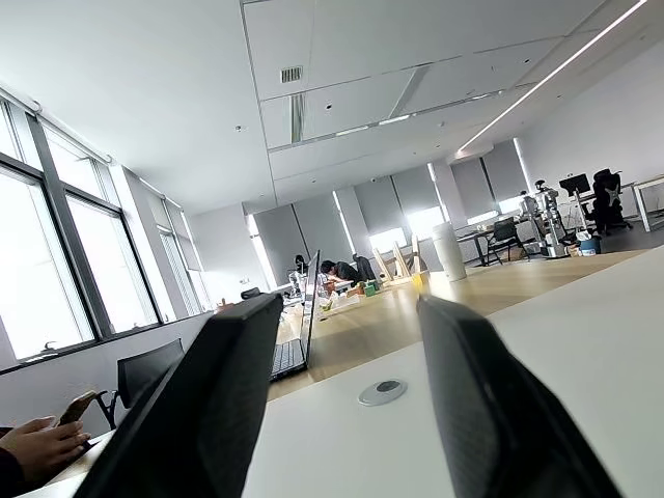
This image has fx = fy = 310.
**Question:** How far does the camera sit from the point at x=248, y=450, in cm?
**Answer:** It's about 7.4 cm away.

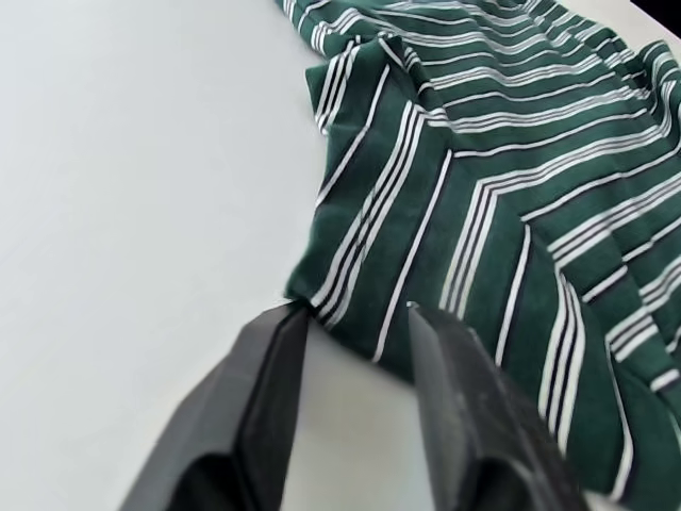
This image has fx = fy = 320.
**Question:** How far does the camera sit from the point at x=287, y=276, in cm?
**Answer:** It's about 10.8 cm away.

